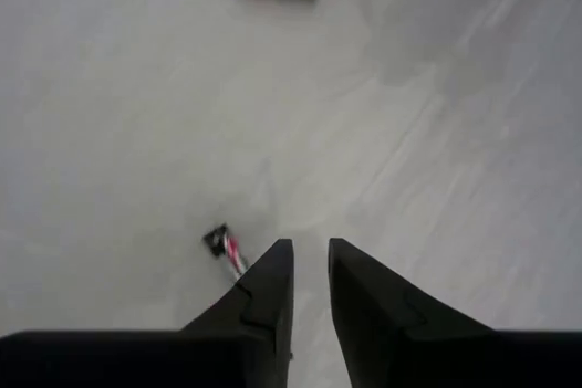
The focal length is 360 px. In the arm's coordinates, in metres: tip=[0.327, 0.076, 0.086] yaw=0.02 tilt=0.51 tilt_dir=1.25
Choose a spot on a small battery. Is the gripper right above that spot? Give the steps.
Small battery: pixel (227, 247)
Where the gripper would land: (265, 247)
Gap right in the picture ~ -0.020 m
Gap up in the picture ~ 0.000 m
Picture right, in the arm's axes = (cos(yaw), sin(yaw)) = (cos(0.02), sin(0.02)) = (1.000, 0.020)
Picture up, in the arm's axes = (-sin(yaw), cos(yaw)) = (-0.020, 1.000)
Move = gap right * picture right + gap up * picture up = -0.020 * (1.000, 0.020) + 0.000 * (-0.020, 1.000) = (-0.020, 0.000) m
New position = tip + move = (0.327, 0.076) + (-0.020, 0.000) = (0.307, 0.076) m
Length of the move = sqrt((-0.020)**2 + 0.000**2) = 0.02000 m
Lined up (within 0.02 m)? 0.02000 >= 0.02, so no
